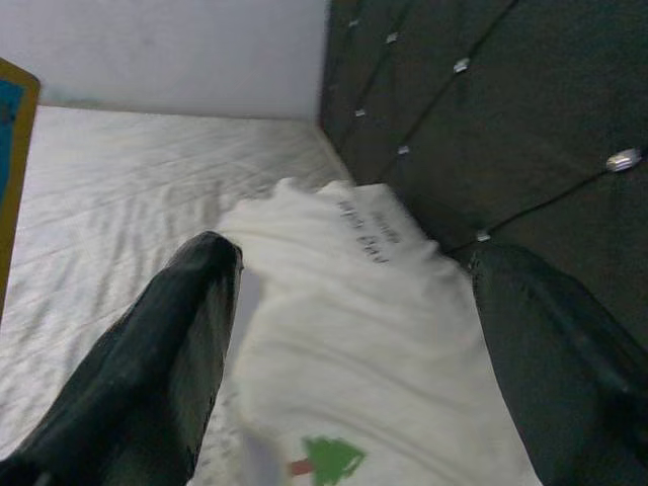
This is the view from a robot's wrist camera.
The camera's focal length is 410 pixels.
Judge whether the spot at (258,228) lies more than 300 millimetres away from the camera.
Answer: Yes
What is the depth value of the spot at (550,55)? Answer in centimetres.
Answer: 43.4 centimetres
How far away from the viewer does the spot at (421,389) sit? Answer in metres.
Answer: 0.352 metres
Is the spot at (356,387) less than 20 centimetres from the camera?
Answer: No
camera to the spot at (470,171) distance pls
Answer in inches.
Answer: 22.4 inches
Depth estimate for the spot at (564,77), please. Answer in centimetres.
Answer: 41.6 centimetres
